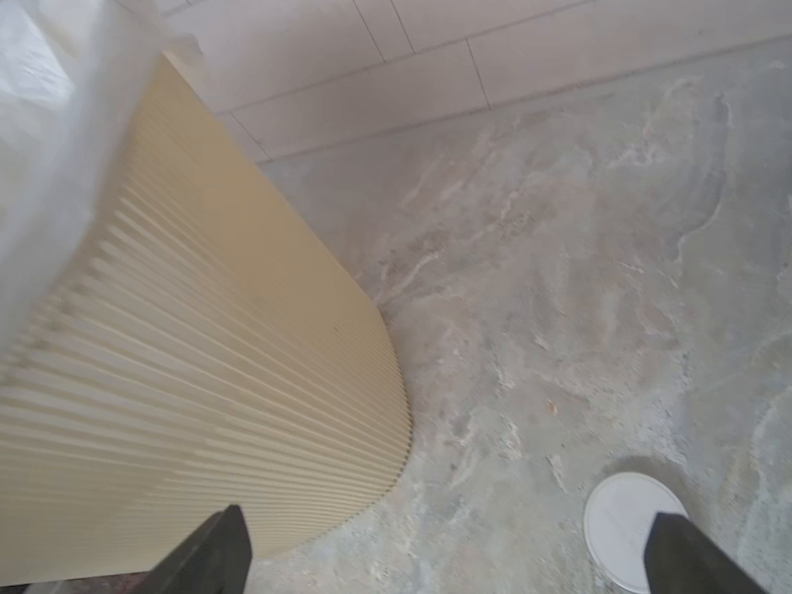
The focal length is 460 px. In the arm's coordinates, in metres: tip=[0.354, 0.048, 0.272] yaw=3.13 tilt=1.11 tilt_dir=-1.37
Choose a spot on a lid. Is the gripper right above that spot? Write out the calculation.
Lid: pixel (624, 518)
Spot straight below the gripper: (601, 588)
Gap right in the image: about 0.021 m
Gap up in the image: about 0.036 m
Image right, in the arm's axes = (cos(yaw), sin(yaw)) = (cos(3.13), sin(3.13)) = (-1.000, 0.012)
Image up, in the arm's axes = (-sin(yaw), cos(yaw)) = (-0.012, -1.000)
Move = gap right * image right + gap up * image up = 0.021 * (-1.000, 0.012) + 0.036 * (-0.012, -1.000) = (-0.021, -0.036) m
New position = tip + move = (0.354, 0.048) + (-0.021, -0.036) = (0.333, 0.012) m
Length of the move = sqrt((-0.021)^2 + (-0.036)^2) = 0.042 m
Lined up (within 0.02 m)? 0.042 >= 0.02, so no
